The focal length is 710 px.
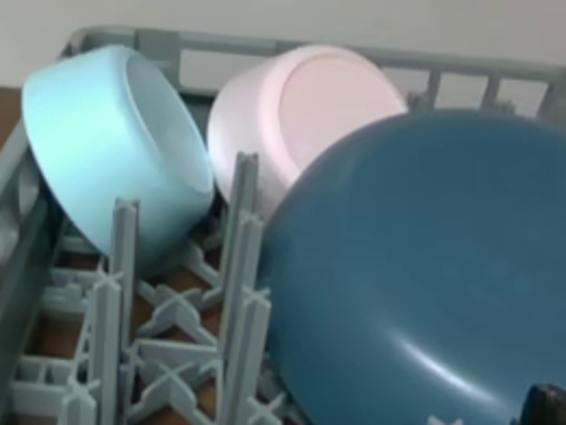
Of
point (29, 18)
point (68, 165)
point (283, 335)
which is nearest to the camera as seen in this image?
point (283, 335)

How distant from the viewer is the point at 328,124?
37.8 cm

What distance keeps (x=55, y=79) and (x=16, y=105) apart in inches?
10.66

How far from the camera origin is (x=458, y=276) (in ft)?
0.875

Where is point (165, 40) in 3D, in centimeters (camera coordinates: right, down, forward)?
(-7.8, -11.5, 46.1)

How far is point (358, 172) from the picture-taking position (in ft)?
0.978

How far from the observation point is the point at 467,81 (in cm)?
50.7

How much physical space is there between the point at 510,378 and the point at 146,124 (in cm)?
18.3

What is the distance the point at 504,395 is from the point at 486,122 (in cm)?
13.7

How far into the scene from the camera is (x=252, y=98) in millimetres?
376

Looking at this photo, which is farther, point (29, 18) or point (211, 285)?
point (29, 18)

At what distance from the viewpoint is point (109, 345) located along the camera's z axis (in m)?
0.261

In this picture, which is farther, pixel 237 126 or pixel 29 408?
pixel 237 126

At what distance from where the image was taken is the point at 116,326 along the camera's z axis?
0.258 meters

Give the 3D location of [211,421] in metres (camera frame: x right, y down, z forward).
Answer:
(-0.031, 0.089, 0.300)

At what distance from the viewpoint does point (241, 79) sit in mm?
399

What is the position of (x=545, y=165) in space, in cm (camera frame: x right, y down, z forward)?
(10.7, -2.0, 31.7)

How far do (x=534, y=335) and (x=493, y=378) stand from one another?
0.024 meters

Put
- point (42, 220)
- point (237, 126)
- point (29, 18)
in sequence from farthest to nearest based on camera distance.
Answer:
point (29, 18) → point (237, 126) → point (42, 220)

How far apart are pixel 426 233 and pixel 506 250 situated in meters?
0.029

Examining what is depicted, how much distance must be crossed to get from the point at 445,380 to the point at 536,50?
17.24 inches

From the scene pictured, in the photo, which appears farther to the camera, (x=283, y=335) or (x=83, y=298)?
(x=83, y=298)

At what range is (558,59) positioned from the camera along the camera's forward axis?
616mm
